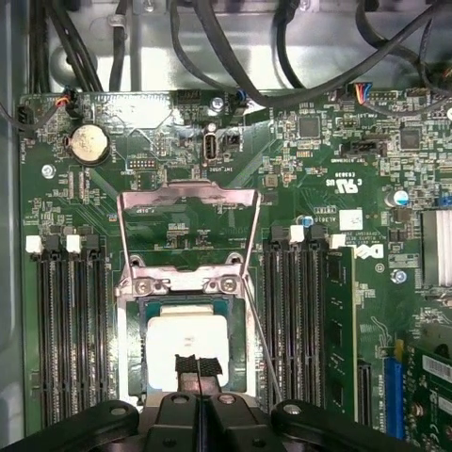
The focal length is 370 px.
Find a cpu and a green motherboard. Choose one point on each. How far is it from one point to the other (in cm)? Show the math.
Cpu: pixel (180, 341), depth: about 20.0 cm
Green motherboard: pixel (318, 179), depth: about 21.2 cm
Offset across the image: about 11.9 cm
Depth offset = 21.2 - 20.0 = 1.2 cm
Straight-line distance = sqrt(offset across the image^2 + depth offset^2) = sqrt(11.9^2 + 1.2^2) = 12.0 cm
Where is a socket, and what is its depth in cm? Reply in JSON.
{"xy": [178, 281], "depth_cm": 20.4}
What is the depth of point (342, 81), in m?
0.20
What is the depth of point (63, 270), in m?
0.20
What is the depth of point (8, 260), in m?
0.20
